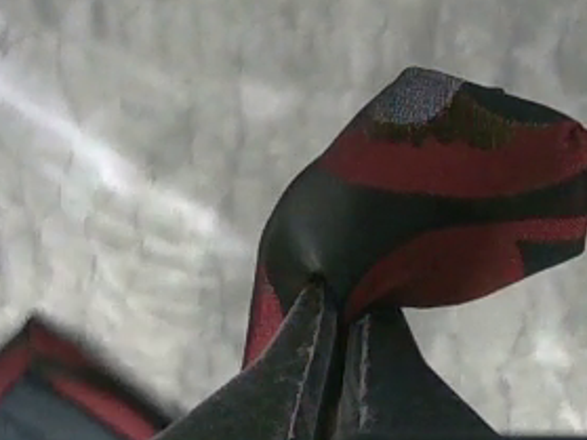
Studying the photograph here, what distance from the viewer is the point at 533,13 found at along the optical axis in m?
0.161

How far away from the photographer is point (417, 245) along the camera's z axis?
0.133 m

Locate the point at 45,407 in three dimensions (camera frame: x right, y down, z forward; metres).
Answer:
(-0.050, 0.038, 0.195)

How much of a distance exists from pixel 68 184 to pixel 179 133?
0.97 inches

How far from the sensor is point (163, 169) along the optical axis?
0.179 m

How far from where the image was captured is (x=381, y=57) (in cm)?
16.7

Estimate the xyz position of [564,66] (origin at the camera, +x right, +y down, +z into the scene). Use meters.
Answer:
(0.050, -0.028, 0.163)

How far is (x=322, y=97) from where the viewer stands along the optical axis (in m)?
0.171

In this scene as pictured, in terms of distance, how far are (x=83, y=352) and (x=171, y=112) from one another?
0.054 metres

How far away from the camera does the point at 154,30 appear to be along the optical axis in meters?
0.171

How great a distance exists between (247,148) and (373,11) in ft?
0.116

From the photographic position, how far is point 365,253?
0.437ft

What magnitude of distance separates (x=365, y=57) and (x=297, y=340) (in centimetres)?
6.8

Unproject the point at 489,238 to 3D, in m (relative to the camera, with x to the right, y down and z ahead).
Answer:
(0.029, 0.003, 0.135)

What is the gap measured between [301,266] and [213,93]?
4.7 centimetres

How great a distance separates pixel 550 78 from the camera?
164 millimetres

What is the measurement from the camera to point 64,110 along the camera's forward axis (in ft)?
0.583
